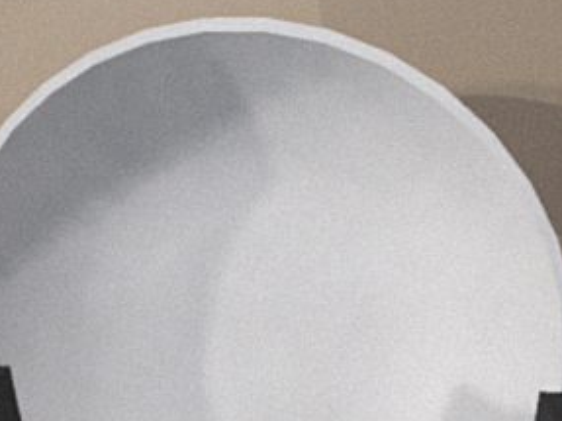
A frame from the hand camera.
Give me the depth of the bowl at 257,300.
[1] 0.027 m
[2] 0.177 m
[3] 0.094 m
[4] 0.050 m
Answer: [2] 0.177 m
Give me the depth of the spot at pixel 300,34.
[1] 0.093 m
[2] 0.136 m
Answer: [2] 0.136 m
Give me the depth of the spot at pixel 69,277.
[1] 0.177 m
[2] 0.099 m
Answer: [1] 0.177 m
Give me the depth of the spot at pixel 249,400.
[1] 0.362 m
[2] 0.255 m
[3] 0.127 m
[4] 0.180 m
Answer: [4] 0.180 m
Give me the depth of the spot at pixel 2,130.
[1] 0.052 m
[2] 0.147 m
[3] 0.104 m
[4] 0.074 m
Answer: [2] 0.147 m
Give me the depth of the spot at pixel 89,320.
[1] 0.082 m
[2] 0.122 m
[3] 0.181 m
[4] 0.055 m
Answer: [3] 0.181 m
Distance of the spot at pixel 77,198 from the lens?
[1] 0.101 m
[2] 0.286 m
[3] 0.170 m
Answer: [3] 0.170 m
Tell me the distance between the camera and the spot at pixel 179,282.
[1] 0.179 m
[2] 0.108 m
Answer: [1] 0.179 m
